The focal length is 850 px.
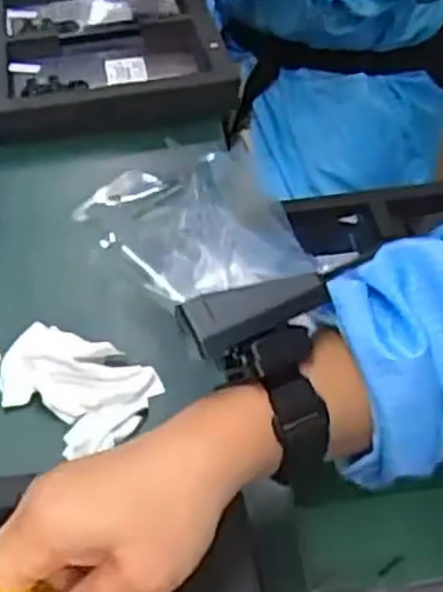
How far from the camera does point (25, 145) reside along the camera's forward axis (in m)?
0.71

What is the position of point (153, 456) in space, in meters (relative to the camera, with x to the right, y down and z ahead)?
(-0.031, 0.071, 0.382)

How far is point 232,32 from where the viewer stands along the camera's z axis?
3.398ft

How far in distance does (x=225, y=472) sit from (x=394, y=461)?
0.08m

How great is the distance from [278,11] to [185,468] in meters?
0.61

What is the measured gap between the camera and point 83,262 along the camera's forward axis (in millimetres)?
615

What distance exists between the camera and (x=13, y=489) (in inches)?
17.78

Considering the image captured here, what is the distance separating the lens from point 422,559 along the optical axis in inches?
28.10

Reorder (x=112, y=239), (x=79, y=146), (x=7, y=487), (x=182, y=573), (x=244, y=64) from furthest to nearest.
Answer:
(x=244, y=64), (x=79, y=146), (x=112, y=239), (x=7, y=487), (x=182, y=573)

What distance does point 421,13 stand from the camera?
36.08 inches

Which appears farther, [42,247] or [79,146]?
[79,146]

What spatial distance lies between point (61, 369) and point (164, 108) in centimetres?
30.2

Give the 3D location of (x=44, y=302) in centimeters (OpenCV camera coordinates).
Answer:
(-12.3, 0.4, 58.3)

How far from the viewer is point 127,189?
675 millimetres

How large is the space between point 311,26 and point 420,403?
60.1 cm

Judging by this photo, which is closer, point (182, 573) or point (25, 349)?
point (182, 573)

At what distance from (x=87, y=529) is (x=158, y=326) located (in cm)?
21.5

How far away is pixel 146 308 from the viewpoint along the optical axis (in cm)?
57.4

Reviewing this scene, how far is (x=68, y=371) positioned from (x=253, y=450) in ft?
0.56

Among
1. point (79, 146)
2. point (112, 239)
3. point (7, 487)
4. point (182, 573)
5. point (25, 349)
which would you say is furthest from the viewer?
point (79, 146)

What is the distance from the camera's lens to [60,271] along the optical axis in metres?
0.61

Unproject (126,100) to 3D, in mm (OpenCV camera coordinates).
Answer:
(-83, -170, 719)
